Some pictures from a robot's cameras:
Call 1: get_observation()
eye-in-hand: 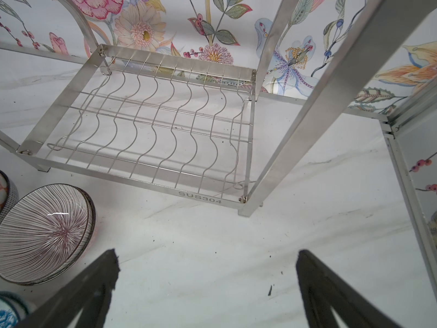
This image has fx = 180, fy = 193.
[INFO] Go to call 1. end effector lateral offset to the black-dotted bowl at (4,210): 11.1 inches left
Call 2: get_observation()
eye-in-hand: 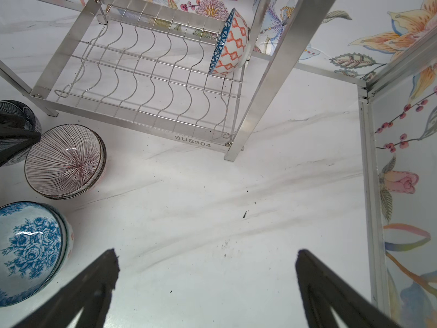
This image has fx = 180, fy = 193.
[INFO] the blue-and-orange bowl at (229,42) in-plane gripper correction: 1.8 inches right and 4.2 inches up
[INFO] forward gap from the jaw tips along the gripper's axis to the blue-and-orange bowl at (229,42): 12.1 inches
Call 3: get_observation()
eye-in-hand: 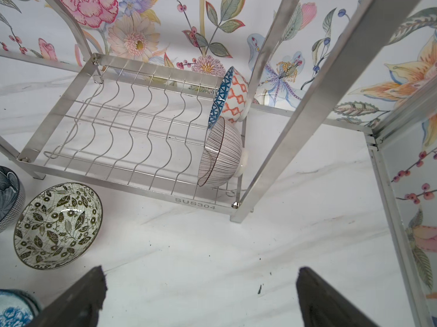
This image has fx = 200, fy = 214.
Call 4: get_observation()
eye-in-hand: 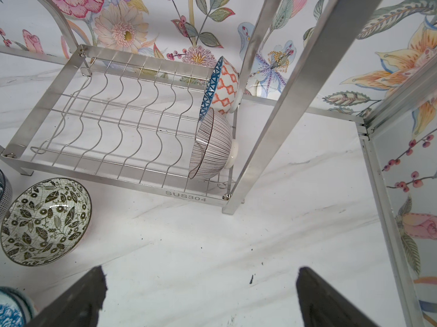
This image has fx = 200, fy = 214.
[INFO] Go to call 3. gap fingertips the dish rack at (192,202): 8.4 inches
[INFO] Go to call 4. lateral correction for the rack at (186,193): left
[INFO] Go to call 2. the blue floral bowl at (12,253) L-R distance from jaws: 11.3 inches left
